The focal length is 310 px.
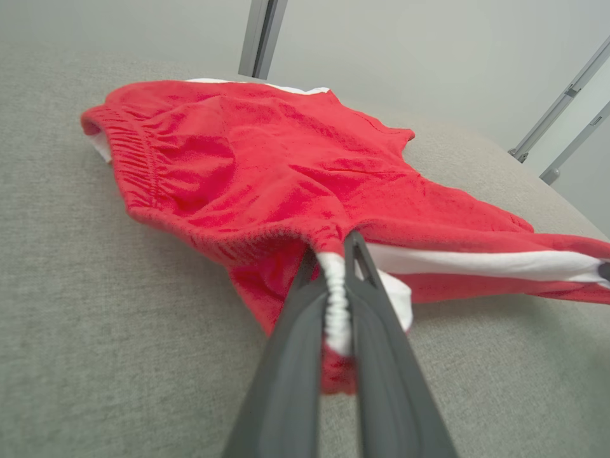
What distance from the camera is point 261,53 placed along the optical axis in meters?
0.641

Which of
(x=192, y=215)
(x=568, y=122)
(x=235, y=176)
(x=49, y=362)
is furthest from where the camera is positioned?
(x=568, y=122)

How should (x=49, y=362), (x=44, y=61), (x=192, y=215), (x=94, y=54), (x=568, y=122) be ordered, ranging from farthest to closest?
(x=568, y=122)
(x=94, y=54)
(x=44, y=61)
(x=192, y=215)
(x=49, y=362)

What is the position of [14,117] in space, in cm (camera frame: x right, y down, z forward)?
(-17.4, -6.7, 19.9)

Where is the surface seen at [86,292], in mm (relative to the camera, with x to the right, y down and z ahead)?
(-93, 27, 144)

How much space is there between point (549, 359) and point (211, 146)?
0.281 m

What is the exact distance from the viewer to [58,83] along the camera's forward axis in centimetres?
23.6

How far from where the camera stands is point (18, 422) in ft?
0.368

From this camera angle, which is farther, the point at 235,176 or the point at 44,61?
the point at 44,61

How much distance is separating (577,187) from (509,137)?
327mm

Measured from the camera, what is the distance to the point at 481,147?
49.5cm

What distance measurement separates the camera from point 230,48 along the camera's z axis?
61.4 cm

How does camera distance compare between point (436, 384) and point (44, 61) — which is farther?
point (44, 61)

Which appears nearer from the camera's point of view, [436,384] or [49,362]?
[49,362]

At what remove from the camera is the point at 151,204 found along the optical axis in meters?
0.148

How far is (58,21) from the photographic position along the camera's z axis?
0.517 metres

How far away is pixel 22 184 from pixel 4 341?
83 millimetres

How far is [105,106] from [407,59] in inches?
29.16

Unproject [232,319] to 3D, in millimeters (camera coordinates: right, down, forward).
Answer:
(-34, 44, 157)

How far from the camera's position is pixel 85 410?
0.120 m

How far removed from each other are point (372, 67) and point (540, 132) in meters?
0.818

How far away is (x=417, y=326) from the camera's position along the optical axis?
19.0cm

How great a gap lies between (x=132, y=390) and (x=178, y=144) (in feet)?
0.396
